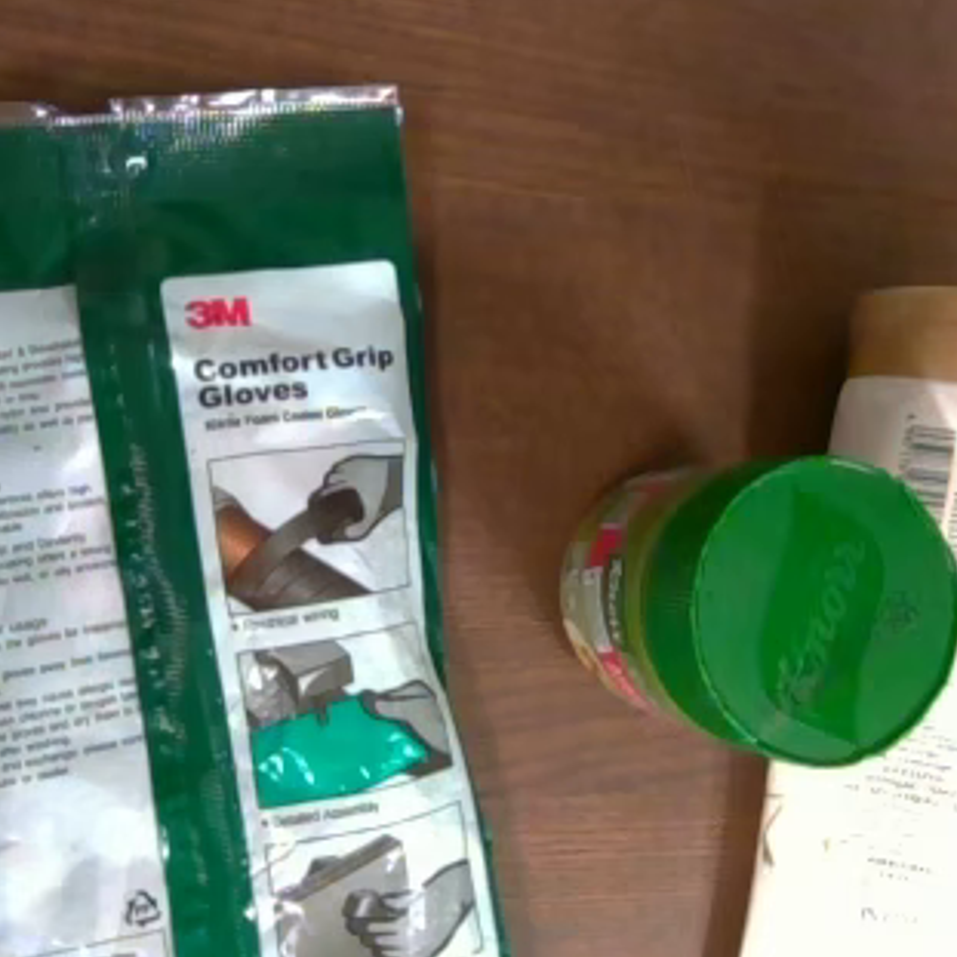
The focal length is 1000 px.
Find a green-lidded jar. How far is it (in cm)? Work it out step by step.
Position in the image: (764, 604)
Edges: (763, 463), (763, 752)
Size in pixels = 752 - 463 = 289 px
Actual size ~ 5.9 cm
Depth = focal length * actual size / size in pixels = 1000 * 5.9 / 289 = 20.4 cm
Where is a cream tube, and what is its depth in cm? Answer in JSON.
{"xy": [866, 918], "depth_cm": 27.6}
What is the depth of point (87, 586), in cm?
23.9
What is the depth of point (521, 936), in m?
0.273
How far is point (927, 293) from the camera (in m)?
0.269
